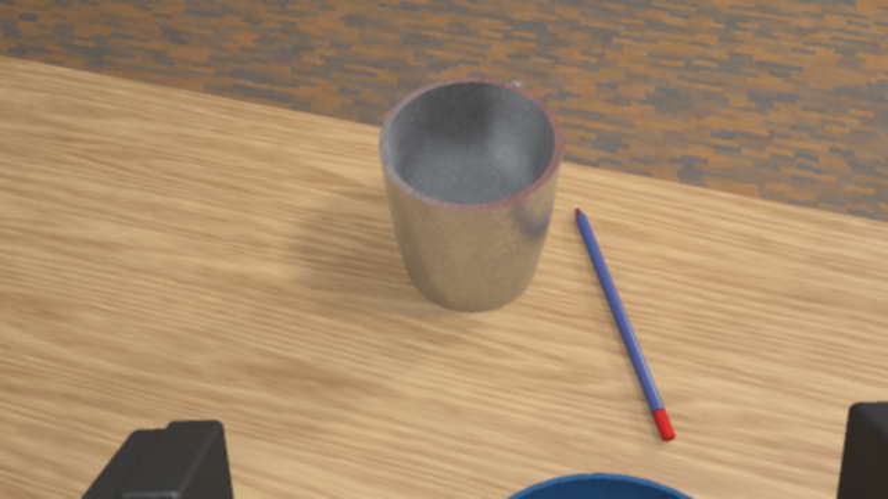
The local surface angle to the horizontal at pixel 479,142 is 87 deg.
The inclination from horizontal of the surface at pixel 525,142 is 88 deg.
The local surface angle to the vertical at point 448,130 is 2 deg.
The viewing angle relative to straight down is 36 deg.
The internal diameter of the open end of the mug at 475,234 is 79mm.
